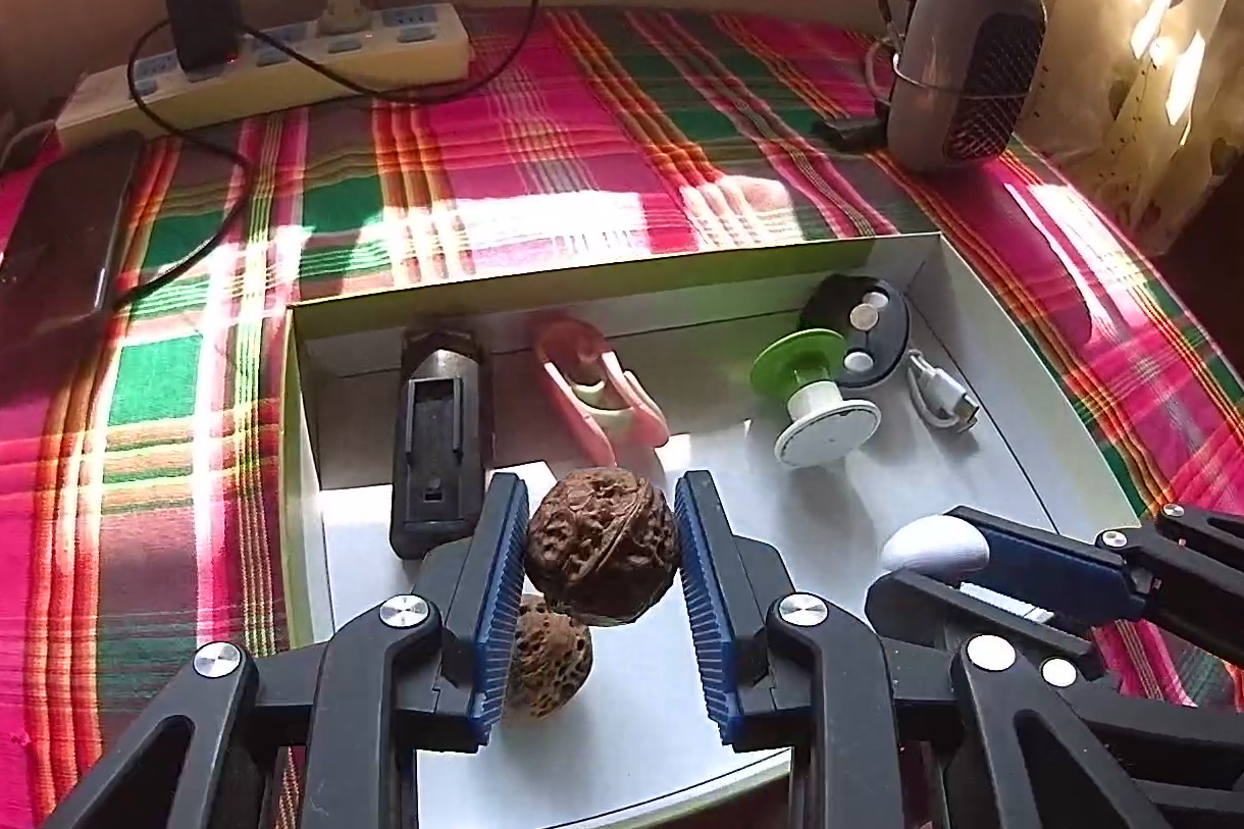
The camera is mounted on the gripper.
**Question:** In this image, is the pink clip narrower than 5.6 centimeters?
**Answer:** yes

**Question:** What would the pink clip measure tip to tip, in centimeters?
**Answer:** 4.5 centimeters

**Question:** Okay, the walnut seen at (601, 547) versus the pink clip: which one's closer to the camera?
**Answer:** the walnut

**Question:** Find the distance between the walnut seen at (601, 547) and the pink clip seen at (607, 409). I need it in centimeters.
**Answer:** 8.1 centimeters

